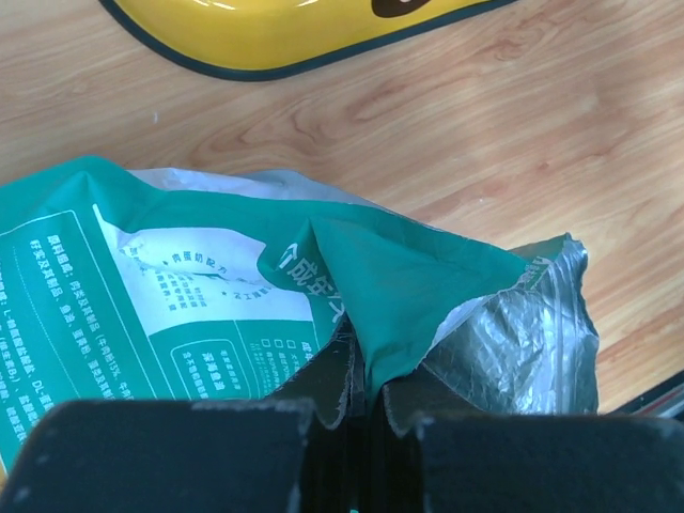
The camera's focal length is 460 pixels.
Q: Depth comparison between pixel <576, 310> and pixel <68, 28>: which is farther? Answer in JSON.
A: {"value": "pixel <68, 28>"}
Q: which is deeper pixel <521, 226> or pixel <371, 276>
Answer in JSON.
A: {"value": "pixel <521, 226>"}
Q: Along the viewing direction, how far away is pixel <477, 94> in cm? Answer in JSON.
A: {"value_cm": 36.1}
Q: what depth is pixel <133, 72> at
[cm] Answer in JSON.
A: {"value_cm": 31.6}
